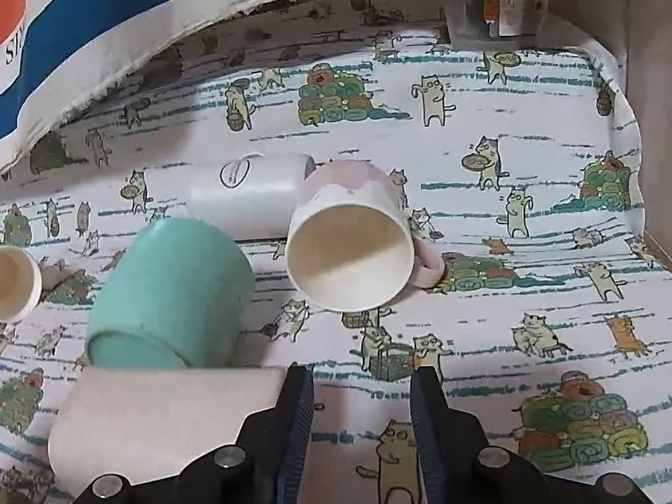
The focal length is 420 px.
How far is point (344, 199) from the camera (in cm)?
24.5
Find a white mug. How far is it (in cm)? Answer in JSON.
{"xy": [353, 252], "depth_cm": 30.1}
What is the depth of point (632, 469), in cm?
15.9
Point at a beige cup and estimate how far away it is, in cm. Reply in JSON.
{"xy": [9, 280], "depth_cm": 31.8}
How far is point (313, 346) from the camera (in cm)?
26.1
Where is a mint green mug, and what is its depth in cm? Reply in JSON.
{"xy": [173, 301], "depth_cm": 19.5}
